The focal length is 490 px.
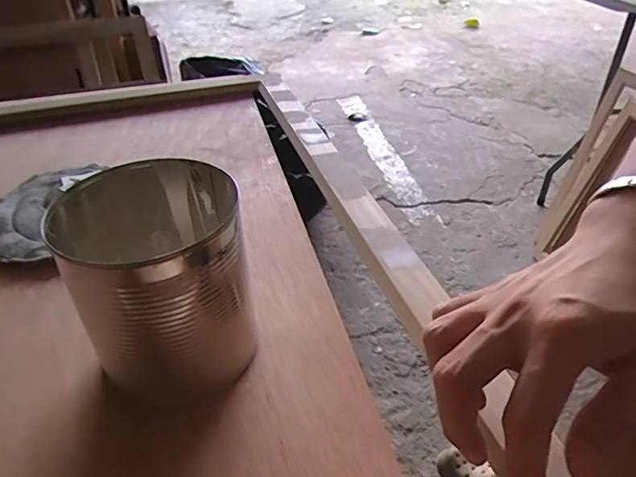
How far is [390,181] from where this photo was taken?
1.981m

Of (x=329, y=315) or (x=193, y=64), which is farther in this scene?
(x=193, y=64)

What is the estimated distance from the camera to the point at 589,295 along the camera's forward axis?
223 mm

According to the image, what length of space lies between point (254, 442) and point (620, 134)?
1.442 m

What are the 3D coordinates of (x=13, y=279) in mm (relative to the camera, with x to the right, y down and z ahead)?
(-236, 32, 382)

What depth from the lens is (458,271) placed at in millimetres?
1511

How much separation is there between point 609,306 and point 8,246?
16.86 inches

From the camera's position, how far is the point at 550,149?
2.201 metres

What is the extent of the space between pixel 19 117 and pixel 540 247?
143.1 centimetres

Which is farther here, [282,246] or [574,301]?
[282,246]

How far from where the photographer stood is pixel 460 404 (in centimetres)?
22.7

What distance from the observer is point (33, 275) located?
1.256ft

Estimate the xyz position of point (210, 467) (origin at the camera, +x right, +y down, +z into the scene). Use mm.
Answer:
(-56, 120, 258)

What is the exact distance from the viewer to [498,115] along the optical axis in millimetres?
2465

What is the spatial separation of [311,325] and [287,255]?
83mm

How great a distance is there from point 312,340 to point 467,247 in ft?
4.572

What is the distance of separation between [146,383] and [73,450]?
5.0 centimetres

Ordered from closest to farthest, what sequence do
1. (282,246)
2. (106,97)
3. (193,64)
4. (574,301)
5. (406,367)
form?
(574,301)
(282,246)
(106,97)
(406,367)
(193,64)

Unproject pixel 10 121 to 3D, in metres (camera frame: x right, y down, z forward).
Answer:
(-0.390, -0.149, 0.624)

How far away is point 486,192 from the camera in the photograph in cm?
189.4

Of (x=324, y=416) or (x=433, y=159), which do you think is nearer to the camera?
(x=324, y=416)

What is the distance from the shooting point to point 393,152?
2189 millimetres

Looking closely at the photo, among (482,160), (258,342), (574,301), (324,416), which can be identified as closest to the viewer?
(574,301)
